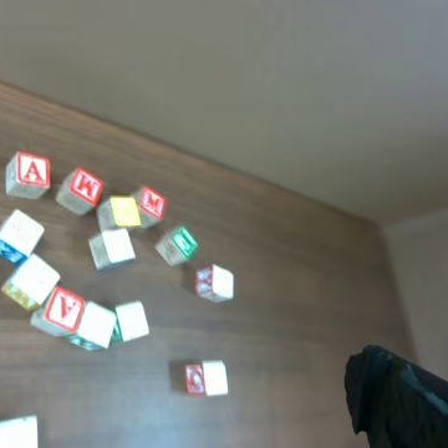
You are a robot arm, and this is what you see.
Along where the gripper points, the separation between its tips and the blue-faced cube located at (16, 238) is 0.22 m.
